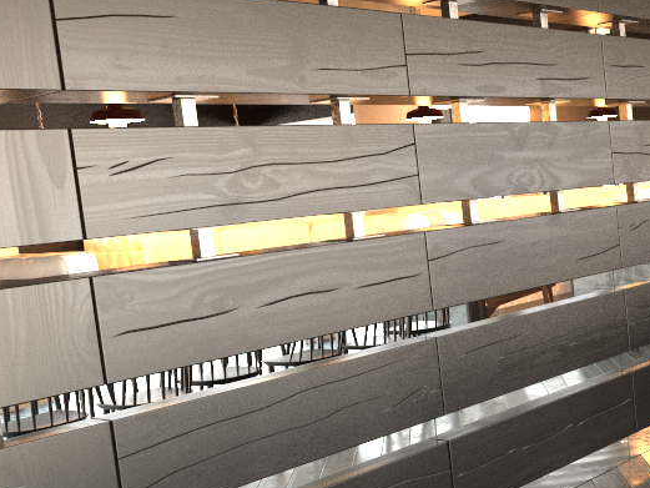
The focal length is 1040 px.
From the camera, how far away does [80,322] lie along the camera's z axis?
302cm

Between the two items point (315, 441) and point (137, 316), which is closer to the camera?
point (137, 316)

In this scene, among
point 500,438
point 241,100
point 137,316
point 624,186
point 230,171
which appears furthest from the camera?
point 624,186

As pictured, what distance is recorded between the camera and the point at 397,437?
3758mm

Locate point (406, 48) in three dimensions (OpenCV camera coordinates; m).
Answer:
(0.28, -0.69, 3.78)

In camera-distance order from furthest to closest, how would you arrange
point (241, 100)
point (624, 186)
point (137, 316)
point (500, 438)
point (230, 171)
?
point (624, 186) → point (500, 438) → point (241, 100) → point (230, 171) → point (137, 316)

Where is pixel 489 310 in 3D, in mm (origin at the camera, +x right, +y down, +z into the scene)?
(626, 258, 4089)

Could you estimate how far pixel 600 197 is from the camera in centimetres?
546

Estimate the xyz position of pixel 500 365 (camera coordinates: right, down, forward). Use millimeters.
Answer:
(663, 470, 4040)

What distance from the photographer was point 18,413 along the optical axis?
2.96 m

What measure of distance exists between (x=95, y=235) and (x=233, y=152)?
0.49 metres

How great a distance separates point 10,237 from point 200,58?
0.74m

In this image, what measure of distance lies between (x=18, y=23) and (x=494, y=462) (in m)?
2.20

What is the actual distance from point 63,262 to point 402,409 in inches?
45.6

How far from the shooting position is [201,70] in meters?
3.27

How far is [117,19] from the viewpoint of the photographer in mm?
3117

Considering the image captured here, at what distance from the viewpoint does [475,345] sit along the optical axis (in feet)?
13.0

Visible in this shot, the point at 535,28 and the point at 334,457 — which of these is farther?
the point at 535,28

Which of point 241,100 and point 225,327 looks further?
point 241,100

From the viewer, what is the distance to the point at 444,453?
3826mm

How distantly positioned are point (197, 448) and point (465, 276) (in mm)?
1214

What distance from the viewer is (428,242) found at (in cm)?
382

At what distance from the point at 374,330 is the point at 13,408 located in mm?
1190
